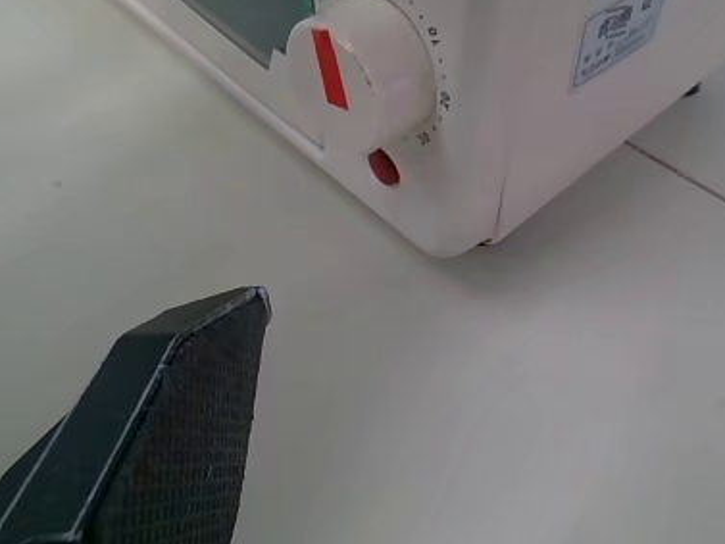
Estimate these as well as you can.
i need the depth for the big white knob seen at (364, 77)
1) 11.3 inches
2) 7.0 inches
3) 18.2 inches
2
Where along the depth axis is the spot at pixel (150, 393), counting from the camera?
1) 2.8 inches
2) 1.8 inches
1
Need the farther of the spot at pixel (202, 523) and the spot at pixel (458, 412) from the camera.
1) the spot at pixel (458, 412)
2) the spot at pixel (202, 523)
1
